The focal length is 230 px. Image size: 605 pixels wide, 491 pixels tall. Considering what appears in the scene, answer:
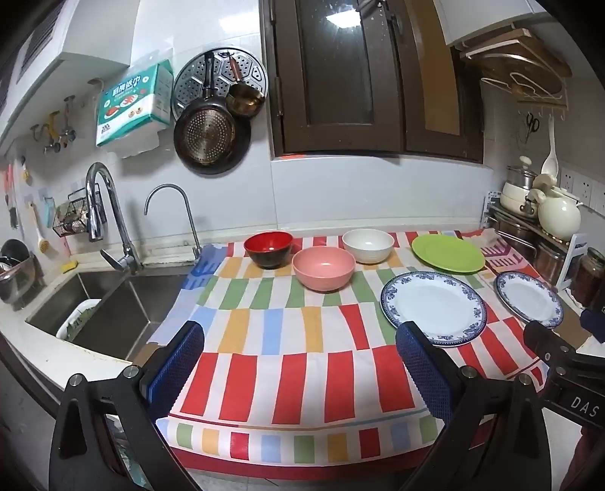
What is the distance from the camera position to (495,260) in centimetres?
47.9

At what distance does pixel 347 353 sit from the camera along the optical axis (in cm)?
30.5

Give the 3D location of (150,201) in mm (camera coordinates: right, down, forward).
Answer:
(-464, -173, 599)

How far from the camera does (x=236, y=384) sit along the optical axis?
0.267 meters

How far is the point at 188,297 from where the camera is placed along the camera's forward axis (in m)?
0.461

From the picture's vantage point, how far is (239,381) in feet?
0.892

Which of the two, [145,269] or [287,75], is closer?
[287,75]

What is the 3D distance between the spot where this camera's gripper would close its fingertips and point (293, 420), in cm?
17.5

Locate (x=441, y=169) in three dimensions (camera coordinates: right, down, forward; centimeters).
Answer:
(41.7, -25.8, 55.9)

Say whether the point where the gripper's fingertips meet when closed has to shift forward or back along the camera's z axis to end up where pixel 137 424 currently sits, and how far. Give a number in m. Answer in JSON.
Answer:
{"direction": "back", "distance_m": 0.091}

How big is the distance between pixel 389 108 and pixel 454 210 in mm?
382

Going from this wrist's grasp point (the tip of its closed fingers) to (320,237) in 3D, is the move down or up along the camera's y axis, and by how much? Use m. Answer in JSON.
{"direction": "up", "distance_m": 0.087}

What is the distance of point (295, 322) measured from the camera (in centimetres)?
37.2

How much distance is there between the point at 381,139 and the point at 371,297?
0.391m

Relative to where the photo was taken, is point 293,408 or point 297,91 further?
point 297,91

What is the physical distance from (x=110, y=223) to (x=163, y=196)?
291 millimetres

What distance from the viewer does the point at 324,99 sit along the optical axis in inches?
20.68

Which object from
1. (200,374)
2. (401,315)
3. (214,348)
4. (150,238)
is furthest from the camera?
(150,238)

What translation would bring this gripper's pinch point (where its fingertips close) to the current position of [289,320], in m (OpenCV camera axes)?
(-0.017, 0.071, 0.246)

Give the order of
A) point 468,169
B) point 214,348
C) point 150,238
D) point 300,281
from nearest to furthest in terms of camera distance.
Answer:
point 214,348, point 300,281, point 468,169, point 150,238

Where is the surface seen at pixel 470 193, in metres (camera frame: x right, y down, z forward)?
(0.555, -0.207, 0.586)

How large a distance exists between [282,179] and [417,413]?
0.575m

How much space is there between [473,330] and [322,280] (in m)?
0.277

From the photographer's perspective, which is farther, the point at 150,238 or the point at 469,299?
the point at 150,238

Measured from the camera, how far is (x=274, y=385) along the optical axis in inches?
10.50

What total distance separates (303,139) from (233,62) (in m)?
0.295

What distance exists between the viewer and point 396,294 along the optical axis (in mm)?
400
